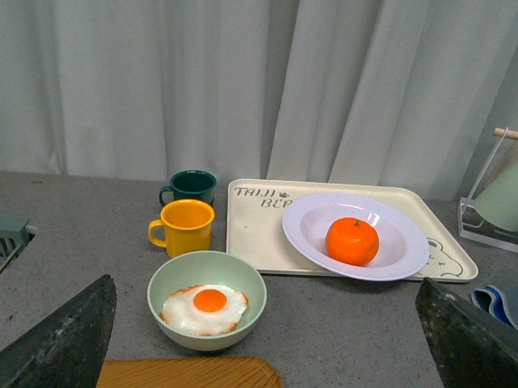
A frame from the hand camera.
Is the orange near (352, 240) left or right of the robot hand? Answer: right
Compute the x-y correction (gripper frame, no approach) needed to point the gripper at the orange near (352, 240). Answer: right by 16.3 cm, down by 21.0 cm
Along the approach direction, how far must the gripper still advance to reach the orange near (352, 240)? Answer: about 35.0 cm
